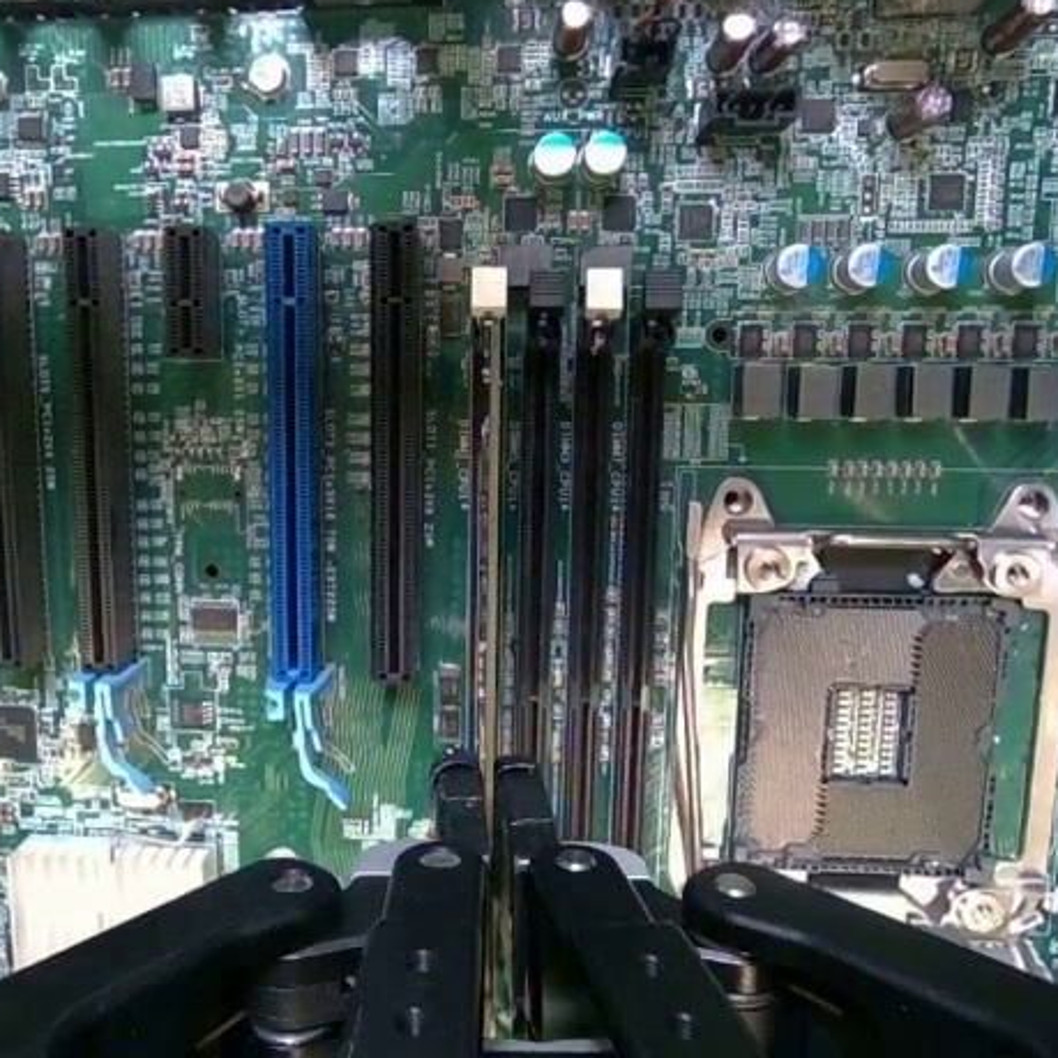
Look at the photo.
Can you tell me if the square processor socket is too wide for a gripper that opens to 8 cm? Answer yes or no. no
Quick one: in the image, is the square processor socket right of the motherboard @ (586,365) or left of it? right
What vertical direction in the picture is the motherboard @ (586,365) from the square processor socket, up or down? up
